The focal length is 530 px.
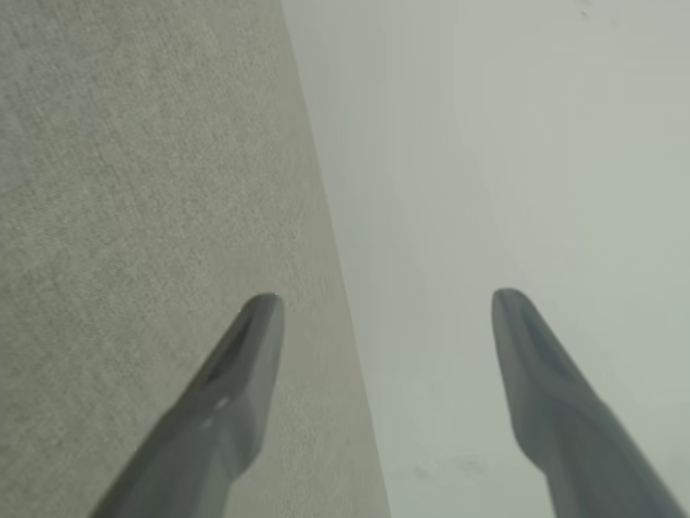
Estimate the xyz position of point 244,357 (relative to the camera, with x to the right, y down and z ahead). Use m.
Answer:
(-0.017, 0.016, 0.091)

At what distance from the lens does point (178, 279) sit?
8.27 inches

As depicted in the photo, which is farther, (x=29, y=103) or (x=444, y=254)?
(x=444, y=254)

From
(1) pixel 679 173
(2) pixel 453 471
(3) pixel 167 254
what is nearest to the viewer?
(3) pixel 167 254

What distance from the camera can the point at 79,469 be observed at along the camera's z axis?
0.165 m

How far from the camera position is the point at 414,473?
0.918 metres

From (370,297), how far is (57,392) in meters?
0.591

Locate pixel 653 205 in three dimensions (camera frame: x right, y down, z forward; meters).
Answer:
(0.362, -0.064, 0.586)

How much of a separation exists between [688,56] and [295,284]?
0.474m

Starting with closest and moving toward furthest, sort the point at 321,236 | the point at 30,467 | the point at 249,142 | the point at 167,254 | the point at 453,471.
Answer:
the point at 30,467
the point at 167,254
the point at 249,142
the point at 321,236
the point at 453,471

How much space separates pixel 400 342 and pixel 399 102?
348 millimetres

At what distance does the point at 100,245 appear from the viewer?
0.175m

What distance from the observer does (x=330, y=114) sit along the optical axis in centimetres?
61.5

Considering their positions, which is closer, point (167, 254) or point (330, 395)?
point (167, 254)

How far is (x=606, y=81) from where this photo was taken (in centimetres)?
53.2

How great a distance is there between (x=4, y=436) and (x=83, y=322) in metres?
0.037

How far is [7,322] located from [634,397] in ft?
2.635

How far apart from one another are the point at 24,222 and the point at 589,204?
0.589m

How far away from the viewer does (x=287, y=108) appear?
12.79 inches

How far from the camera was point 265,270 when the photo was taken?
0.922 feet

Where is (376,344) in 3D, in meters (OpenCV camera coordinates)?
(0.047, 0.125, 0.778)

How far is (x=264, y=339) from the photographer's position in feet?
0.321

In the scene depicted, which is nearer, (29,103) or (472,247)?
(29,103)
